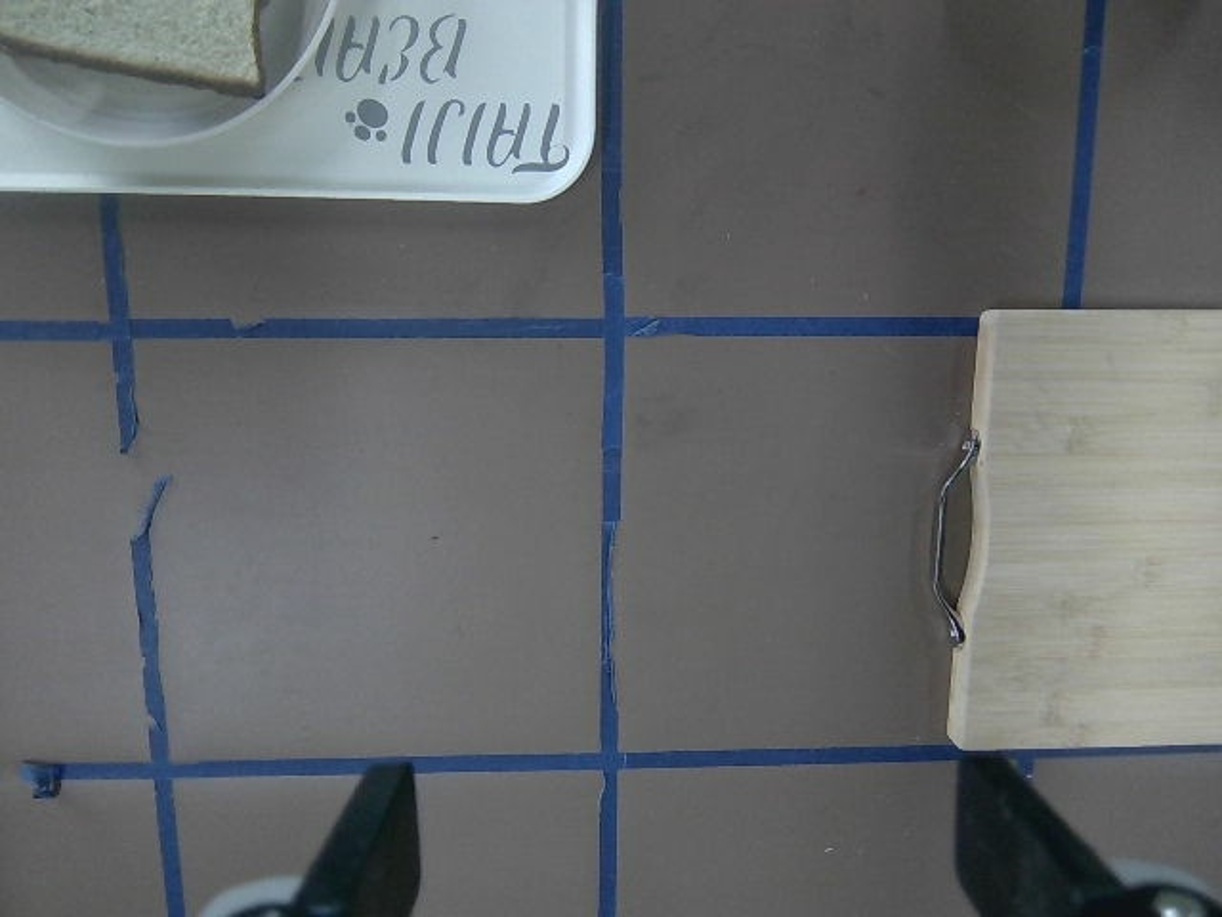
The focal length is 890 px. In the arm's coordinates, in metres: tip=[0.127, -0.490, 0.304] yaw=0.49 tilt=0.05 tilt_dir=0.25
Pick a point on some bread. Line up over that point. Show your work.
Bread: pixel (197, 42)
Spot straight below the gripper: (612, 498)
Offset right in the picture: about -0.175 m
Offset up in the picture: about 0.212 m
Picture right, in the arm's axes = (cos(yaw), sin(yaw)) = (cos(0.49), sin(0.49)) = (0.882, 0.471)
Picture up, in the arm's axes = (-sin(yaw), cos(yaw)) = (-0.471, 0.882)
Move = offset right * picture right + offset up * picture up = -0.175 * (0.882, 0.471) + 0.212 * (-0.471, 0.882) = (-0.254, 0.105) m
Target = tip + move = (0.127, -0.490) + (-0.254, 0.105) = (-0.127, -0.385) m
Length of the move = sqrt((-0.254)^2 + 0.105^2) = 0.275 m
Lined up before the move (within 0.02 m)? 0.275 >= 0.02, so no
